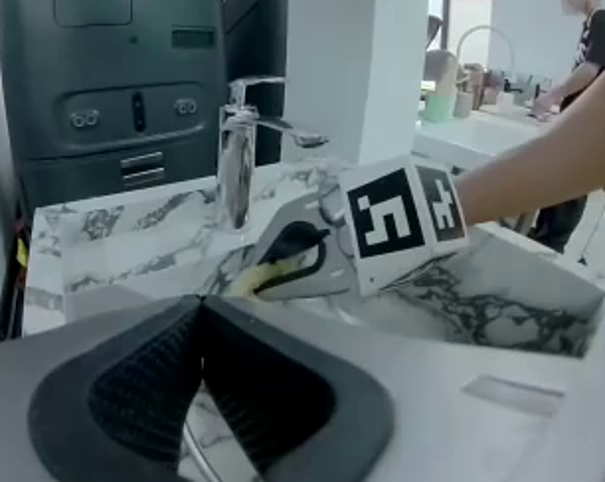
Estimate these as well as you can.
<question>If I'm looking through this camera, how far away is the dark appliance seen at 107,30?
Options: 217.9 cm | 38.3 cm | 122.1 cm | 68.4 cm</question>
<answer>38.3 cm</answer>
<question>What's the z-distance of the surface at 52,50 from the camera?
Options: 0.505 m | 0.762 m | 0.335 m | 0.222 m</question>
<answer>0.335 m</answer>
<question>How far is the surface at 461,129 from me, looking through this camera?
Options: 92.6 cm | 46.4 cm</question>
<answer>92.6 cm</answer>
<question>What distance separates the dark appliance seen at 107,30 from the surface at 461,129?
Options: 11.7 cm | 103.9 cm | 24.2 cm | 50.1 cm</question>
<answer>103.9 cm</answer>
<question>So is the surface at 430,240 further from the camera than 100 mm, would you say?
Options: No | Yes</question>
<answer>Yes</answer>
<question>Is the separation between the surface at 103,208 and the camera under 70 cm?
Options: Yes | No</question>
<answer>Yes</answer>
